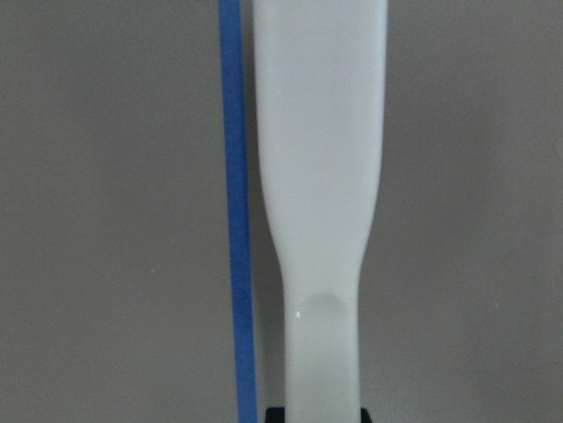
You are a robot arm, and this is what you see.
pixel <304, 408> depth value (centimetres): 13
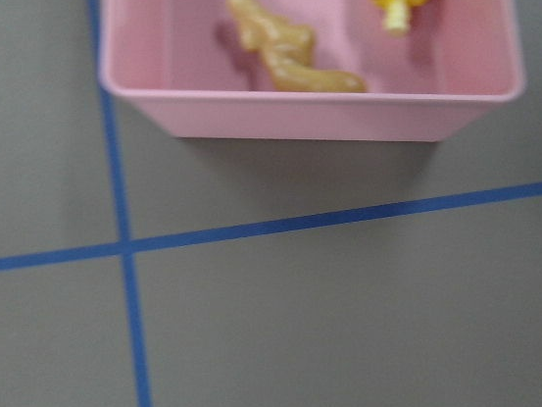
pixel <385, 381> depth value (centimetres): 33
